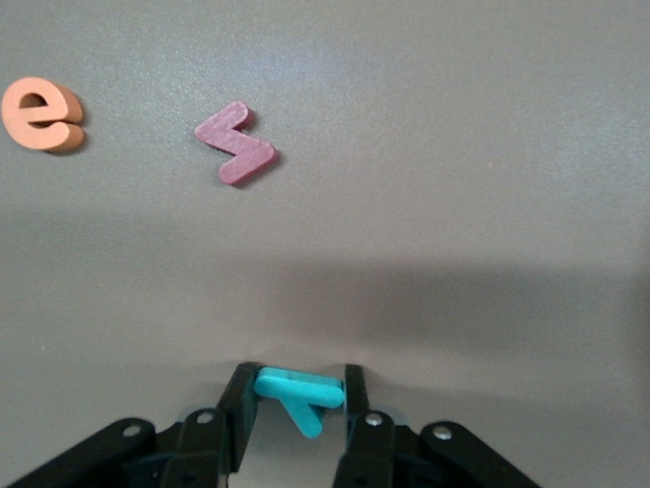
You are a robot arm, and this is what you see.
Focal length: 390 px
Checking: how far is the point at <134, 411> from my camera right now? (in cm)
I'd say 16.4 cm.
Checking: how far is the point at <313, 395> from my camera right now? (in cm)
I'd say 15.0 cm.
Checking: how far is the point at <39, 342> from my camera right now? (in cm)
I'd say 16.2 cm.
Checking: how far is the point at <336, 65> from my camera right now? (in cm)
I'd say 14.3 cm.
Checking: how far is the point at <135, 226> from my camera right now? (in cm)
I'd say 15.4 cm.
